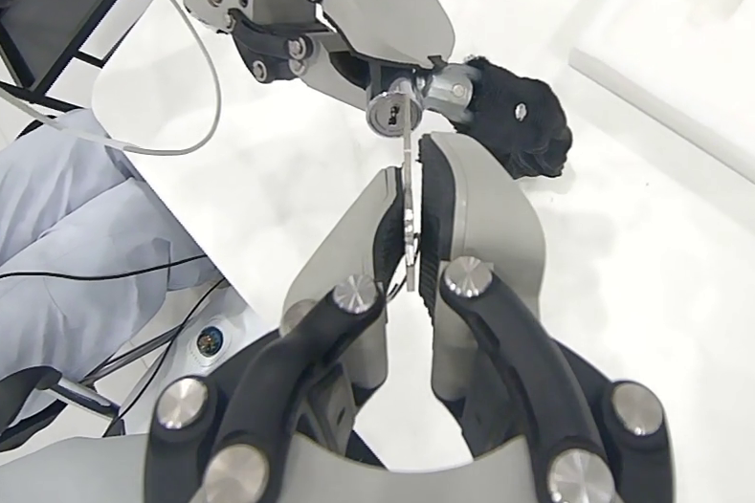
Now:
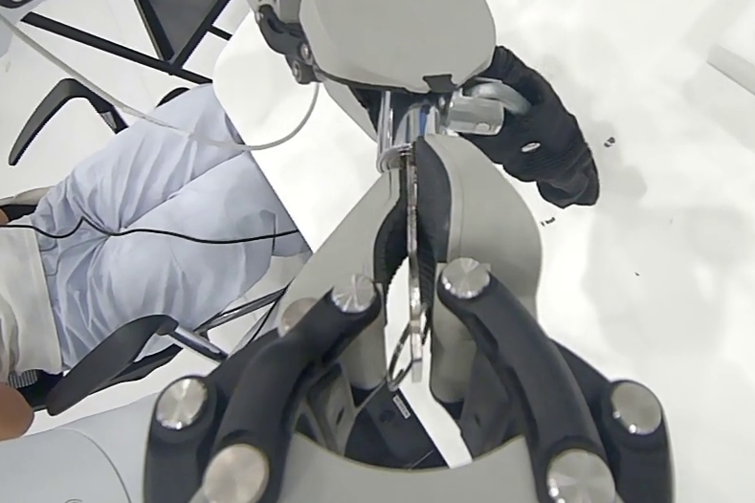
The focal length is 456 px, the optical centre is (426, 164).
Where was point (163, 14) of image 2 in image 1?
[20, 39]
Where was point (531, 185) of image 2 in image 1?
hidden
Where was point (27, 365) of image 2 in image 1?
out of view
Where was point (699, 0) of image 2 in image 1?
[558, 12]
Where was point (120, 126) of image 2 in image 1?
out of view
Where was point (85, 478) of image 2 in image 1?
out of view
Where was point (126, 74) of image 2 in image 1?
out of view
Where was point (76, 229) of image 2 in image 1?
out of view
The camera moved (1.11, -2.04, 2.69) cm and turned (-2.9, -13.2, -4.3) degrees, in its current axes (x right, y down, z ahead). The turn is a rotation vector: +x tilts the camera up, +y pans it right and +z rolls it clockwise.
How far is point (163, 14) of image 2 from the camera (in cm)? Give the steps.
Match in image 1: (20, 39)
Lens distortion: too large to triangulate
Depth by eye ≈ 113.0 cm
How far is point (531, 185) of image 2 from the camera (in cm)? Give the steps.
Match in image 1: hidden, so can't triangulate
Depth by eye ≈ 40.1 cm
